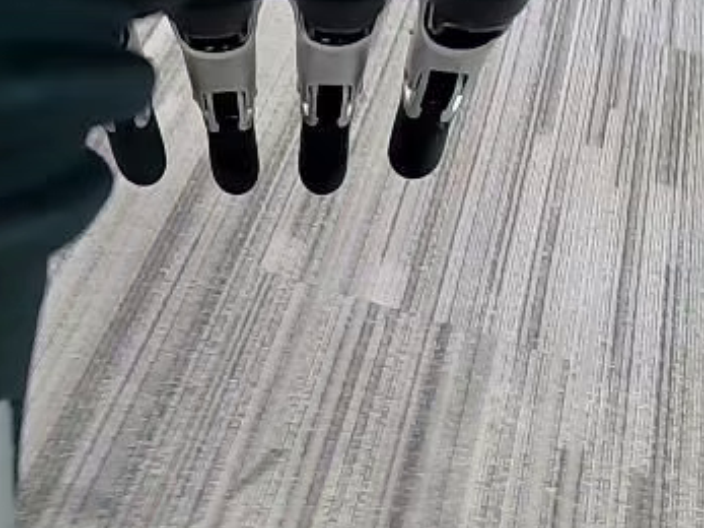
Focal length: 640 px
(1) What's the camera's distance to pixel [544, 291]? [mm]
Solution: about 677 millimetres
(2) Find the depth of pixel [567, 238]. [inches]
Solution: about 28.2 inches
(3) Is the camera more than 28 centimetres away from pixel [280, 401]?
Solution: yes
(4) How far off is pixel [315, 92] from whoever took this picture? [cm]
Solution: about 16.1 centimetres
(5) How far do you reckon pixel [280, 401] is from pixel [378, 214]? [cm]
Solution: about 23.6 centimetres
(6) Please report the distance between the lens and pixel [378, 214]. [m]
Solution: about 0.707 metres
